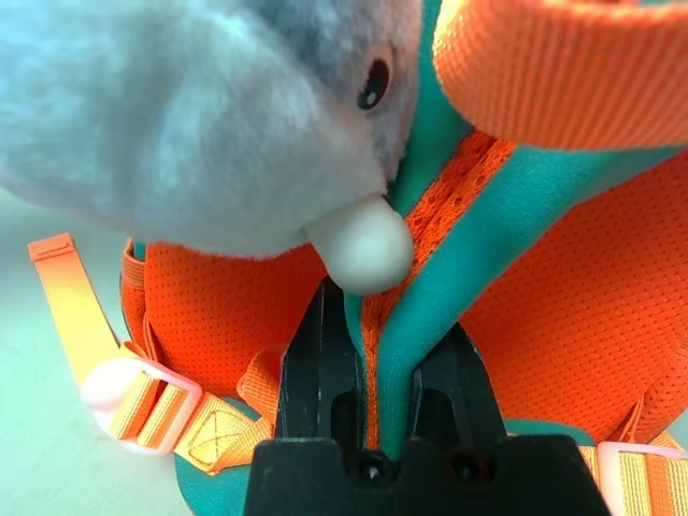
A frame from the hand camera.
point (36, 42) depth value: 5.2 cm
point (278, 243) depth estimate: 8.1 cm
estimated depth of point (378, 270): 7.8 cm
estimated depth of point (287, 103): 6.5 cm
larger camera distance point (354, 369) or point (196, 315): point (196, 315)
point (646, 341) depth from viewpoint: 12.7 cm
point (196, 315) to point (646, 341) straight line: 14.1 cm
